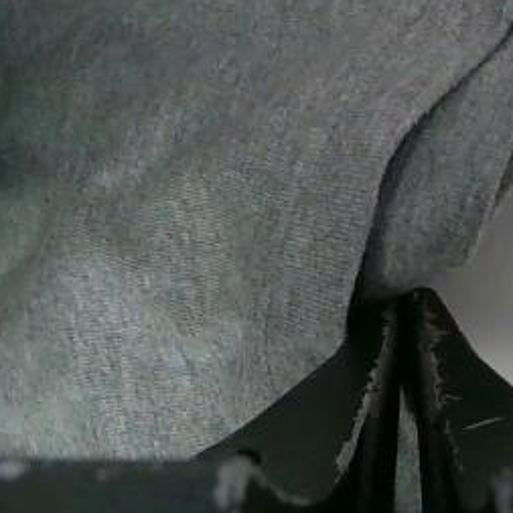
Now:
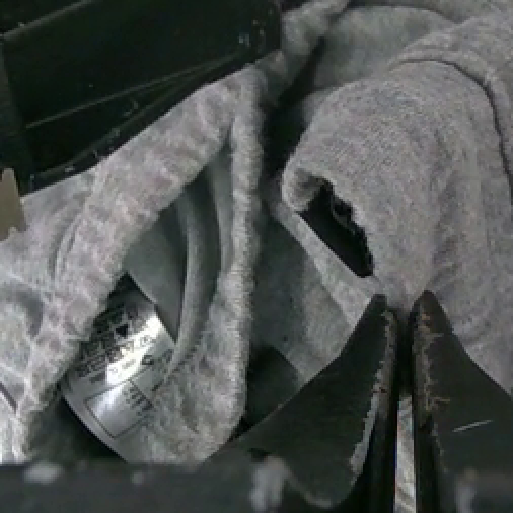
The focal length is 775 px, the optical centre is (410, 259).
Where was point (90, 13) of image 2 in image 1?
moved
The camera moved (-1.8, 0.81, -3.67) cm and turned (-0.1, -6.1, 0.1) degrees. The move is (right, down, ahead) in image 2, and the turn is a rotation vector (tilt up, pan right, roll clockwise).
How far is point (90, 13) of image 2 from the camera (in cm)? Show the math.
Same point in image 1: it moved, so can't triangulate
Depth ≈ 12.7 cm
